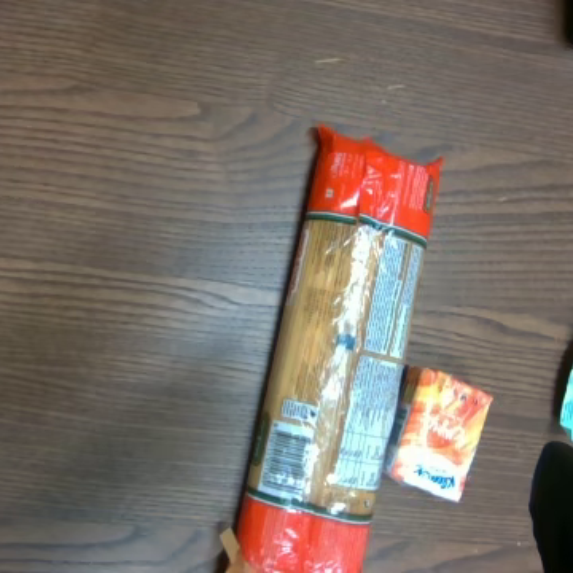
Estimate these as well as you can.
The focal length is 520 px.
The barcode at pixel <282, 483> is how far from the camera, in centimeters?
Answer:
Approximately 31.5 centimeters.
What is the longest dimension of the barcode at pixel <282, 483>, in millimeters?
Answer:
Approximately 43 millimeters.
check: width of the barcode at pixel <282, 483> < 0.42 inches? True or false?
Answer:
False.
